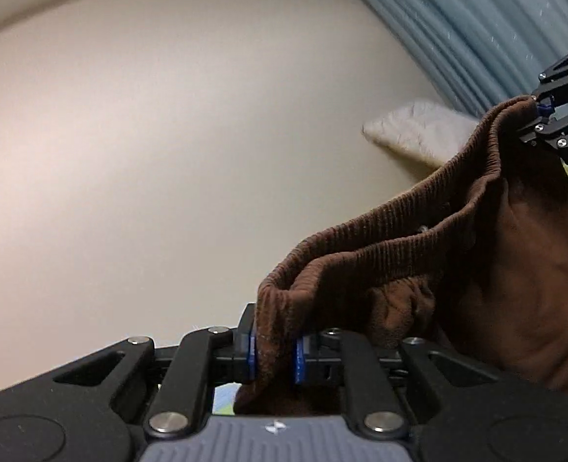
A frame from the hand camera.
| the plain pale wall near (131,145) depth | 110 cm |
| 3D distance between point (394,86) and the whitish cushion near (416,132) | 29 cm |
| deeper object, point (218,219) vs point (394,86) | Point (394,86) |
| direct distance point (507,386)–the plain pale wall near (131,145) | 121 cm |
